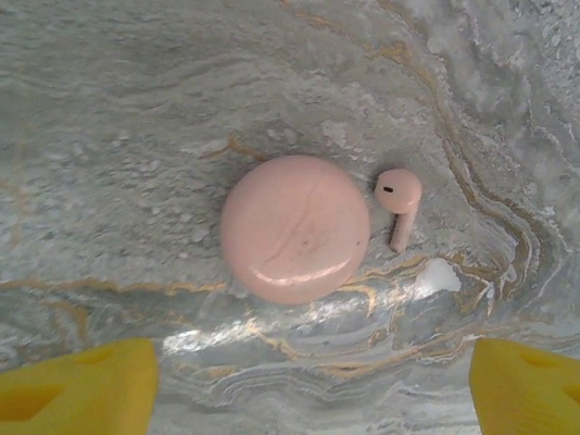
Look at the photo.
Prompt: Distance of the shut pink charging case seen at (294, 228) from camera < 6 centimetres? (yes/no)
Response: no

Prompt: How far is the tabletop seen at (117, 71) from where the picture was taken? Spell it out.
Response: twelve centimetres

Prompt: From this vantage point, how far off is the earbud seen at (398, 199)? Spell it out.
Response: fifteen centimetres

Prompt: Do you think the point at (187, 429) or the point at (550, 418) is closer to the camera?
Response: the point at (550, 418)

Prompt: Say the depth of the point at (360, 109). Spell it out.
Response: fourteen centimetres

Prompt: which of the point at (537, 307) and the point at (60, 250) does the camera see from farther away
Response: the point at (537, 307)

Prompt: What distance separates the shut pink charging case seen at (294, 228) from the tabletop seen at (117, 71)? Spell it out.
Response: seven centimetres

